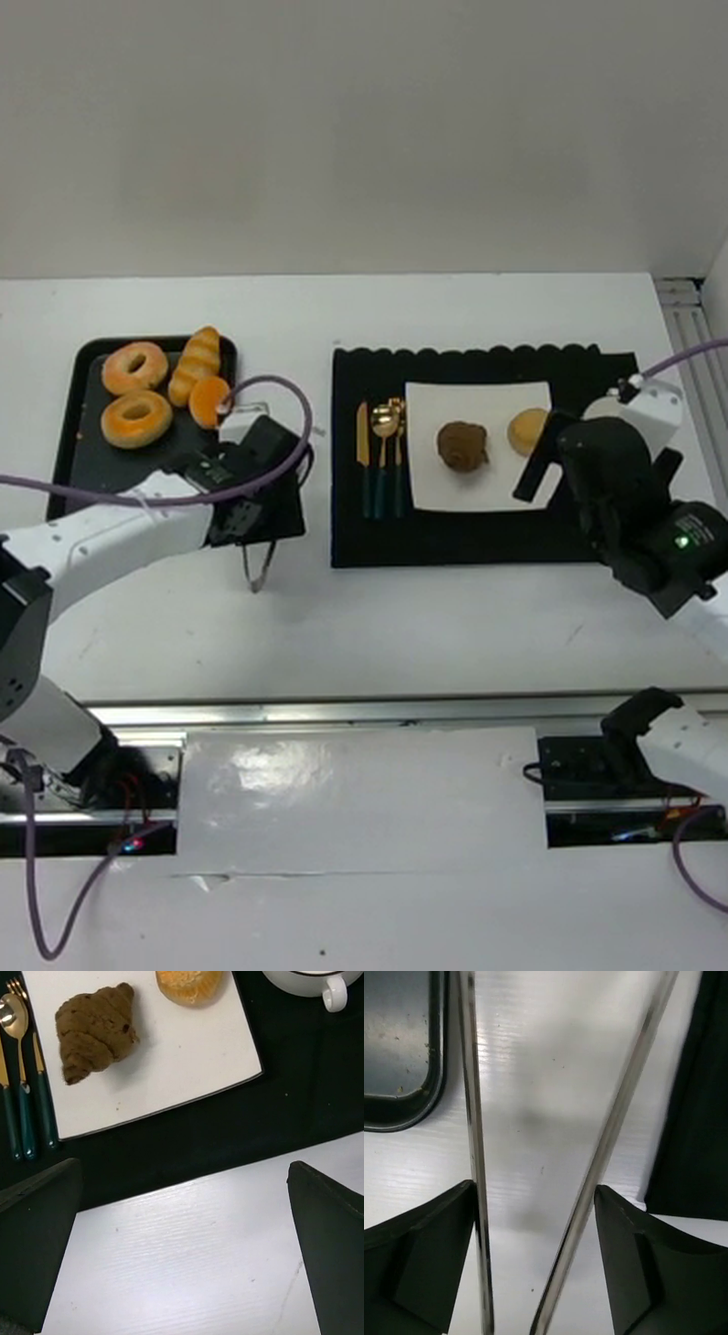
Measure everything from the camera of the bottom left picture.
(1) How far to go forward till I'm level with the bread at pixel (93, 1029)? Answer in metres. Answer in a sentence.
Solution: Moving straight along its axis, the tool tip reaches the level of the bread at pixel (93, 1029) after 0.182 m.
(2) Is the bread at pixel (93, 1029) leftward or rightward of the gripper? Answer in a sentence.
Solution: Horizontally, the bread at pixel (93, 1029) is offset from the gripper to the left.
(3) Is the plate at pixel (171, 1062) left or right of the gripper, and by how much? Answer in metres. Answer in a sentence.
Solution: Relative to the jaws, the side-to-side position of the plate at pixel (171, 1062) is 0.021 m left.
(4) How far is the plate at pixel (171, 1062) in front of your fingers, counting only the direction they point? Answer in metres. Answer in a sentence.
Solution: Looking down the gripper's axis, the fingertips are behind the plate at pixel (171, 1062) by 0.187 m.
